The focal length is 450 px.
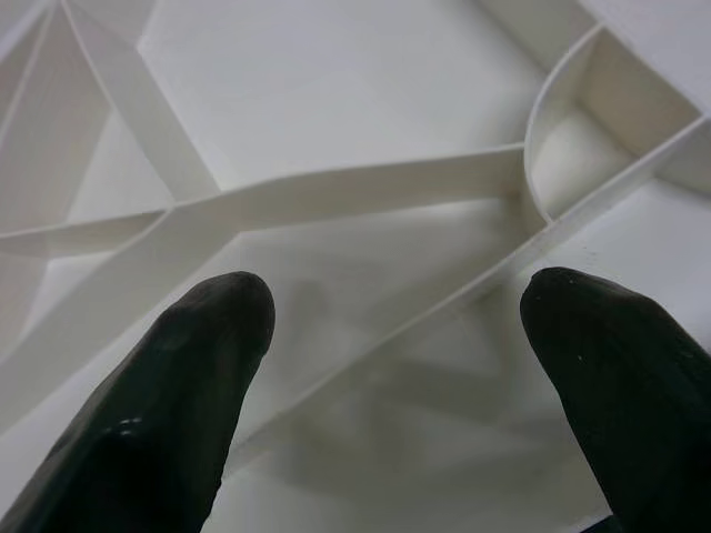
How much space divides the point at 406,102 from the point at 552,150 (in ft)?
0.145

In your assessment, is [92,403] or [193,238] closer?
[92,403]

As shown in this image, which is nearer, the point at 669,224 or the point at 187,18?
the point at 669,224

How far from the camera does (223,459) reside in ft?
0.242

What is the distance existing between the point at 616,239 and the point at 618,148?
0.079ft

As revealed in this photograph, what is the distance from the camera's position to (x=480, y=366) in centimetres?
11.2

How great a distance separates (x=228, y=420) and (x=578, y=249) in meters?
0.090

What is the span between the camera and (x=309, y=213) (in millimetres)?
136

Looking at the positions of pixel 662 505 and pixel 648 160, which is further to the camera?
pixel 648 160

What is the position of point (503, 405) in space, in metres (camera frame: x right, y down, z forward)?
(0.034, 0.034, 0.107)

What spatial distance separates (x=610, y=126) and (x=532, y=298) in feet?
0.181

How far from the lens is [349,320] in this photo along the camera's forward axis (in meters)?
0.127

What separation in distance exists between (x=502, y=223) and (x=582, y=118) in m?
0.036

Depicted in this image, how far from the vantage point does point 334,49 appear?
14.3 centimetres

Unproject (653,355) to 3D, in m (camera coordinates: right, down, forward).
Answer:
(0.041, 0.013, 0.063)

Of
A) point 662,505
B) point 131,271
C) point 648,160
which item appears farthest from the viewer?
point 131,271

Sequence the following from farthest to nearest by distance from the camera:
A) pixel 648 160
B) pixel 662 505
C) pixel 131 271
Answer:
pixel 131 271
pixel 648 160
pixel 662 505

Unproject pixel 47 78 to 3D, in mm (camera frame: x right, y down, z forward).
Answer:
(-112, -66, 162)

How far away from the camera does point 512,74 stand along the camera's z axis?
4.91 inches

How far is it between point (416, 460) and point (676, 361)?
6.9 cm

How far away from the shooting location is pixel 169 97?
15.8 cm

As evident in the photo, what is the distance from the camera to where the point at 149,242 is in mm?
137

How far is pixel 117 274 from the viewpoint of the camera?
0.139 m
